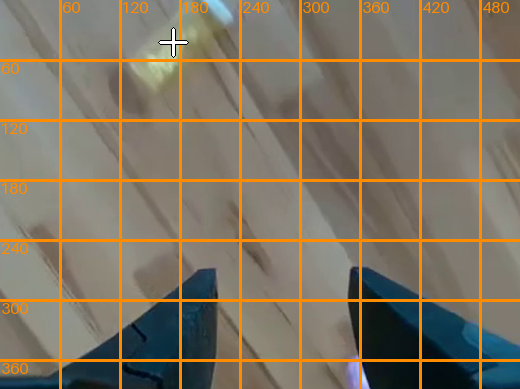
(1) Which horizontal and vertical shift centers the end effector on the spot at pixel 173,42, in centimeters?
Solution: 5.6 centimetres left / 5.9 centimetres up
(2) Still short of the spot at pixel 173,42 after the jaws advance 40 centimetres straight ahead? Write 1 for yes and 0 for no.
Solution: 0
